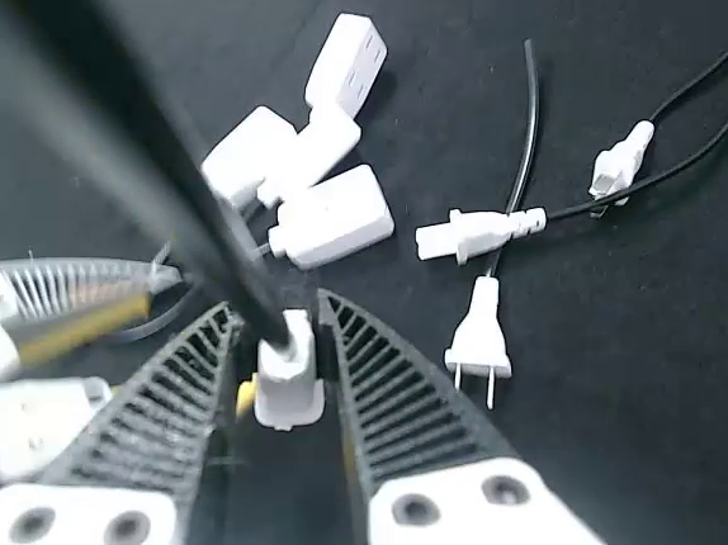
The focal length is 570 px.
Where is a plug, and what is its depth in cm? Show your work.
Pixel: (286, 382)
Edge pixels: (258, 370), (316, 370)
Size in pixels = 316 - 258 = 58 px
Real size: about 1.2 cm
Distance = focal length * real size / size in pixels = 570 * 1.2 / 58 = 11.8 cm
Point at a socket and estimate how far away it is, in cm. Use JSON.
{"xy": [330, 218], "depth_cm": 25.9}
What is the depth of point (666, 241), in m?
0.23
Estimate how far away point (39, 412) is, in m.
0.14
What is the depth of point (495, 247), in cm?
24.1
